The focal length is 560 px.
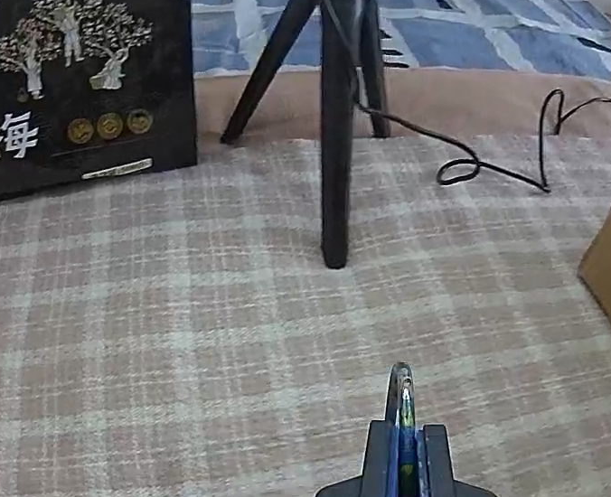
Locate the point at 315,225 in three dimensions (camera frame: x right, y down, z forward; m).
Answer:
(0.006, -0.014, 0.346)

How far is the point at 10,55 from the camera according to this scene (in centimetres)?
29.0

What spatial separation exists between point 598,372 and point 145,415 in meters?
0.245

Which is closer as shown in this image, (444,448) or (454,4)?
(444,448)

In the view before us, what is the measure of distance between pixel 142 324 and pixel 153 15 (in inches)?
6.96

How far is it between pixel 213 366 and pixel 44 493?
108 mm

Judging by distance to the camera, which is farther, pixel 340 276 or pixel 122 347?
pixel 340 276

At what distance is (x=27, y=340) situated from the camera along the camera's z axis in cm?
27.5

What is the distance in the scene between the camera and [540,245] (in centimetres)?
34.5

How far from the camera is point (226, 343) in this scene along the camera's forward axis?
0.932 feet

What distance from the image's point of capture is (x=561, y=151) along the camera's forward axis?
41.8 centimetres

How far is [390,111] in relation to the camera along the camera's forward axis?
0.431m

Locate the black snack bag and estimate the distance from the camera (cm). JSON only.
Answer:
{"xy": [31, 81], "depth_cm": 30.3}

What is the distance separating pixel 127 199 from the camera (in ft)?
1.148

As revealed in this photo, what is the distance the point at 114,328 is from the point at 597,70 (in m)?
0.583

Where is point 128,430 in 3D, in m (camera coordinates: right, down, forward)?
(-0.087, 0.084, 0.247)

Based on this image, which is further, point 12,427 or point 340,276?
point 340,276

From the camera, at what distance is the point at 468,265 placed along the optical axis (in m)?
0.327
